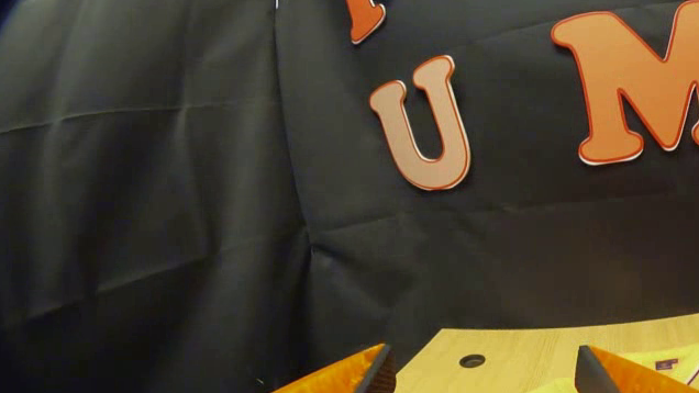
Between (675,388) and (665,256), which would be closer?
(675,388)

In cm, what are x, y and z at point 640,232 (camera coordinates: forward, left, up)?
(48.1, -52.7, -7.9)

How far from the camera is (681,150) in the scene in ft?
1.282

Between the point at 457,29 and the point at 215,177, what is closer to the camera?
the point at 457,29

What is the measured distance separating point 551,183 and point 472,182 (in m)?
0.170

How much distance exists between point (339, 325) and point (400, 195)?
539 millimetres

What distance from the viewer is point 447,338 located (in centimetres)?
79.7

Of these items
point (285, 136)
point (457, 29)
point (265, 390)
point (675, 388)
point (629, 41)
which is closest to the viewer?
point (675, 388)

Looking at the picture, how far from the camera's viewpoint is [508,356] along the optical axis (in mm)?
617

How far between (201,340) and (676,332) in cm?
113.7

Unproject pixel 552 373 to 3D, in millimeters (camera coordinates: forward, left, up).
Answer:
(493, -340, -384)

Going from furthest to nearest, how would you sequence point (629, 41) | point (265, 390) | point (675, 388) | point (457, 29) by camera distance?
point (265, 390) → point (457, 29) → point (629, 41) → point (675, 388)

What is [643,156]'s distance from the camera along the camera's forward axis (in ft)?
1.463

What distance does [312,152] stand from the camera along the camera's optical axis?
1.044 meters

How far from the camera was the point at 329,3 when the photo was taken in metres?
1.014

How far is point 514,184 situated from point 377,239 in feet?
1.380

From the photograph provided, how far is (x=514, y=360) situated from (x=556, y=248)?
0.287m

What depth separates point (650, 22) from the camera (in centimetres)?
36.8

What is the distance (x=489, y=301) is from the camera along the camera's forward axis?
29.89 inches

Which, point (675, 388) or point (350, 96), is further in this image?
point (350, 96)

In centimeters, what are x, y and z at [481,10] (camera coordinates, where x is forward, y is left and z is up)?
(60.6, -23.9, 45.0)

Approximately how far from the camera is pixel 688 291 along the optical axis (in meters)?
0.428

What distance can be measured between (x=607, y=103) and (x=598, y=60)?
9.2 cm
